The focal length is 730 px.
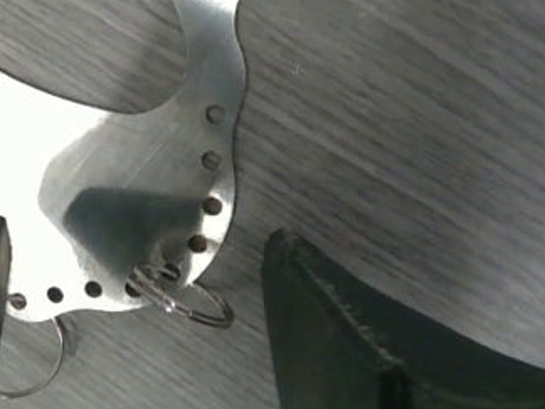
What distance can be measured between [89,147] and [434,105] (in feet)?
0.235

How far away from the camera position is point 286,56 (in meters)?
0.145

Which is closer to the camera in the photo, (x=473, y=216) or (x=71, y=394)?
(x=473, y=216)

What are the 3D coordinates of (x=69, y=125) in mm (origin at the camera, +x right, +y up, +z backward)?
(-45, 17, -155)

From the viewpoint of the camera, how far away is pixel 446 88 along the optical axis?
14.3 cm

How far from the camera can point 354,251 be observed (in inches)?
6.08

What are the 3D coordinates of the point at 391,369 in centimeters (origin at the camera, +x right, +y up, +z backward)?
(1.2, -1.7, -7.9)

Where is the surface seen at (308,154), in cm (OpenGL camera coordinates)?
(0.7, 1.0, -15.0)

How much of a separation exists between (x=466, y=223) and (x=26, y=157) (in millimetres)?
94

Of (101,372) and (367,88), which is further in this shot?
(101,372)

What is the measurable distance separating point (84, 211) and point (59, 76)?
3.1 cm

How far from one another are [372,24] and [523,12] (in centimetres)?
2.6

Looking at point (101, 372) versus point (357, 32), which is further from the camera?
point (101, 372)

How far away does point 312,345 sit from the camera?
0.108 meters

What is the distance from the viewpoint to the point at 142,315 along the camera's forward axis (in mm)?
165

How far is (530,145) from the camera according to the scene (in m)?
0.145

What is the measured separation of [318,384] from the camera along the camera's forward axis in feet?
0.346

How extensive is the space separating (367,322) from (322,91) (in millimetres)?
63

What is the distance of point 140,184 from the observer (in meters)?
0.156

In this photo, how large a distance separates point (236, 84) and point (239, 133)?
1.0cm

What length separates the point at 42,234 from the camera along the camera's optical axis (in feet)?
0.535
